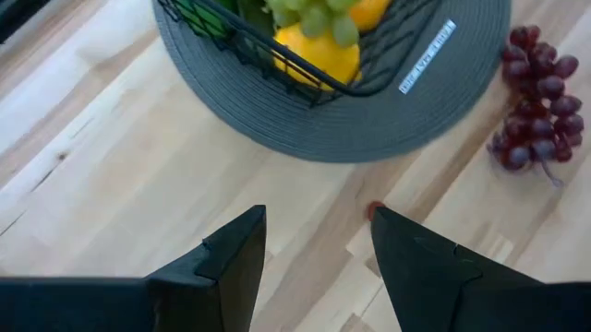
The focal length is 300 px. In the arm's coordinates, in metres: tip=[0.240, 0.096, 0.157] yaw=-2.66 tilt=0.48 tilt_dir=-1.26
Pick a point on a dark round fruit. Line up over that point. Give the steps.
Dark round fruit: at (550, 86)
Where the gripper would land: (293, 212)
Error right in the picture ≈ 0.221 m
Error up in the picture ≈ 0.109 m
Picture right, in the arm's axes = (cos(yaw), sin(yaw)) = (cos(-2.66), sin(-2.66)) = (-0.886, -0.463)
Picture up, in the arm's axes = (-sin(yaw), cos(yaw)) = (0.463, -0.886)
Move = error right × picture right + error up × picture up = 0.221 × (-0.886, -0.463) + 0.109 × (0.463, -0.886) = (-0.145, -0.199) m
New position = tip + move = (0.240, 0.096) + (-0.145, -0.199) = (0.095, -0.103) m
Length of the move = √((-0.145)² + (-0.199)²) = 0.246 m
Lined up before the move (within 0.02 m)? 0.246 ≥ 0.02, so no
